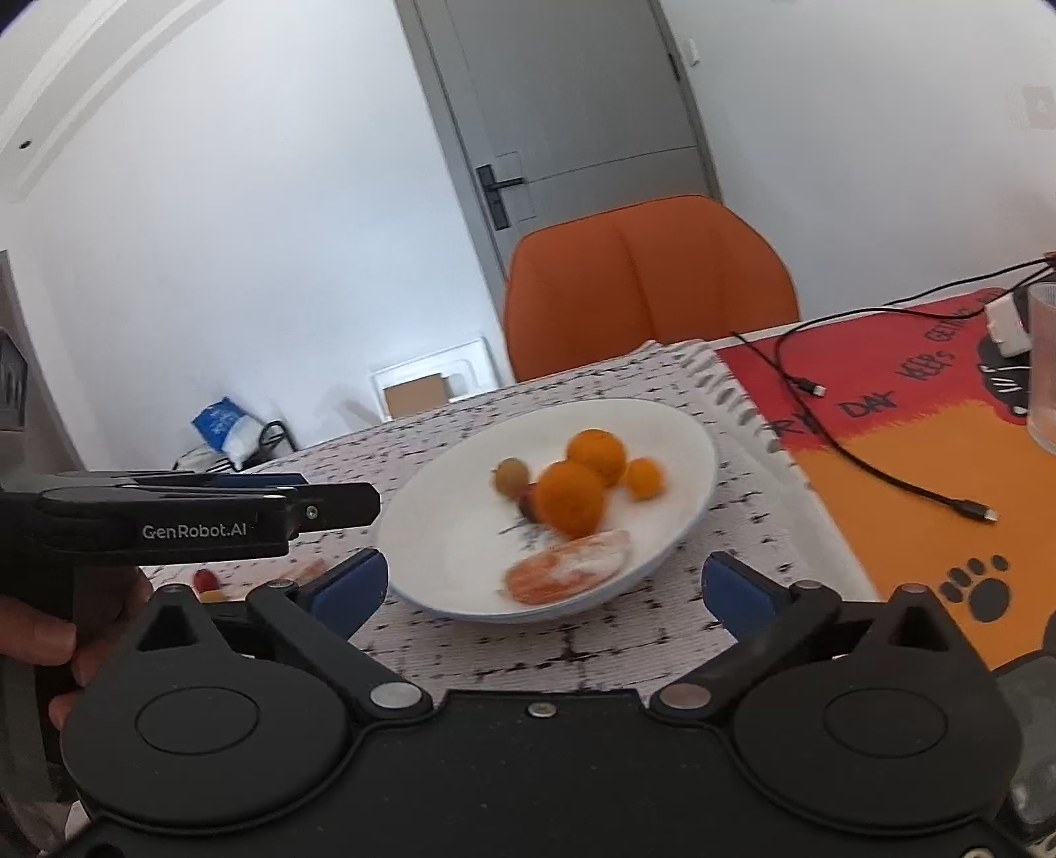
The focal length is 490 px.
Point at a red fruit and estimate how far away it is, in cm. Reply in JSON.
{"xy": [203, 579], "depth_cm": 32.0}
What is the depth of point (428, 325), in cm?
173.5
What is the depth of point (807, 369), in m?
0.395
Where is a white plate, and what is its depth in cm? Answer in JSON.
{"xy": [449, 537], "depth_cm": 30.7}
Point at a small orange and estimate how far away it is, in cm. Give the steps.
Location: (569, 493)
Edges: (537, 482), (602, 514)
Apparent size = √((602 − 537)² + (514 − 482)²) = 72 px
Physical size ≈ 4.1 cm
Depth = focal length × physical size / apparent size = 490 × 4.1 / 72 = 27.9 cm
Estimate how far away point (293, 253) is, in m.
1.609
